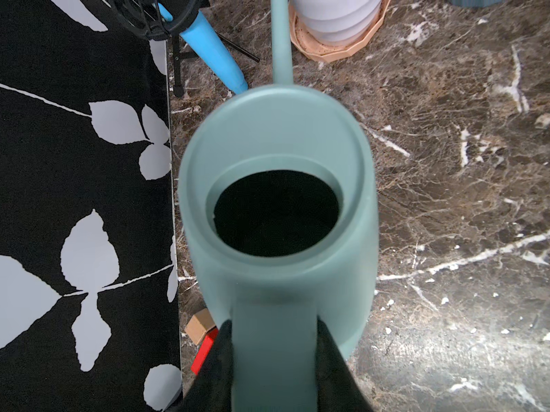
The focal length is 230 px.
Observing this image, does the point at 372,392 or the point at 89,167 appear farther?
the point at 89,167

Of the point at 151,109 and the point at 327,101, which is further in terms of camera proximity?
the point at 151,109

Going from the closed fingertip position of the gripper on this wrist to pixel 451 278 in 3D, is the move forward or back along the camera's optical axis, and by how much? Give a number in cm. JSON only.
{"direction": "forward", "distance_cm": 15.6}

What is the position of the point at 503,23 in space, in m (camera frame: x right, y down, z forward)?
(0.249, -0.186, 0.245)

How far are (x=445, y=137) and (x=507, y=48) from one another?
0.104m

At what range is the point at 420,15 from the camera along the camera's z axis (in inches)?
10.84

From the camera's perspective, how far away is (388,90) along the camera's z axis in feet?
0.937

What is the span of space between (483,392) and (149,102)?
62.1 cm

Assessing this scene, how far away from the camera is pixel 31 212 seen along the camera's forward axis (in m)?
0.276

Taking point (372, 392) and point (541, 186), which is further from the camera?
point (372, 392)

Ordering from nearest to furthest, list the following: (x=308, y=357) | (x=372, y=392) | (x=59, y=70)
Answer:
(x=308, y=357)
(x=372, y=392)
(x=59, y=70)

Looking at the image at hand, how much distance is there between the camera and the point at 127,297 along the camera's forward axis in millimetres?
364

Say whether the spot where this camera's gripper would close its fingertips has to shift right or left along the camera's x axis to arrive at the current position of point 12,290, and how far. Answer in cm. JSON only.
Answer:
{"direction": "left", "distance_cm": 28.7}

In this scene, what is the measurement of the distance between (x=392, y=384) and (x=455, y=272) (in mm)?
139

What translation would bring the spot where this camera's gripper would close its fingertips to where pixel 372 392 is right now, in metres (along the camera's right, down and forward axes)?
(0.114, 0.157, 0.179)

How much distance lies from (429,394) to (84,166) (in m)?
0.510

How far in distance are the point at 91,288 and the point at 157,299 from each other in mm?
109

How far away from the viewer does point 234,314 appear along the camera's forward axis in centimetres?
7.5

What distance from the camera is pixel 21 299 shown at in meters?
0.262

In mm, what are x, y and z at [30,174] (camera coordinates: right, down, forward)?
(-295, -36, 279)

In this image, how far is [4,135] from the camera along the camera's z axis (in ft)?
0.860

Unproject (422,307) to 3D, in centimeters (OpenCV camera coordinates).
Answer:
(16.6, 10.6, 26.1)

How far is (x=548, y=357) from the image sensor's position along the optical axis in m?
0.221

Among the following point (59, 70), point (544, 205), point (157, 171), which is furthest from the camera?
point (157, 171)

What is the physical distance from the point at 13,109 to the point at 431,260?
1.677 feet

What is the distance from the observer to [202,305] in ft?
1.223

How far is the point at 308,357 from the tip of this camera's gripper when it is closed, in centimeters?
3.0
